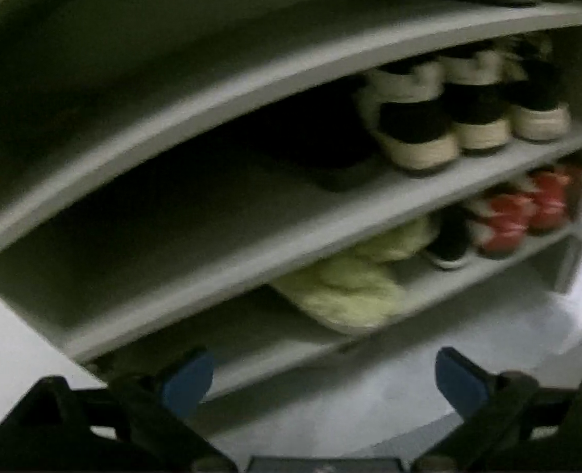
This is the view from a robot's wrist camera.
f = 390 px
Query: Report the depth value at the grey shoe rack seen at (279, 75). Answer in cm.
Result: About 26.7 cm.
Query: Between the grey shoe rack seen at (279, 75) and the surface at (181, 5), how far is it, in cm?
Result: About 27.9 cm.
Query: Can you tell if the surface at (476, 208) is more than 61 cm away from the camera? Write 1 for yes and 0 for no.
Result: 0
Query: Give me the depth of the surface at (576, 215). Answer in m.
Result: About 0.476 m.
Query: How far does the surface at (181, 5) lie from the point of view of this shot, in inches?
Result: About 16.8 in.
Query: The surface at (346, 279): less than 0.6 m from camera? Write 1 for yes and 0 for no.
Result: 1
